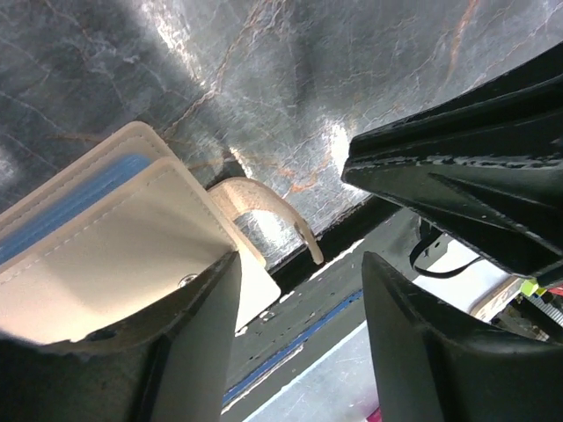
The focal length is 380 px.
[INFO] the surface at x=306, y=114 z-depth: 156 millimetres.
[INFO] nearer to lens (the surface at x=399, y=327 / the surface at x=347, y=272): The surface at x=399, y=327.
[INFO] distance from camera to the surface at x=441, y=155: 116 millimetres.
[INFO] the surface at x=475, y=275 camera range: 456 millimetres.
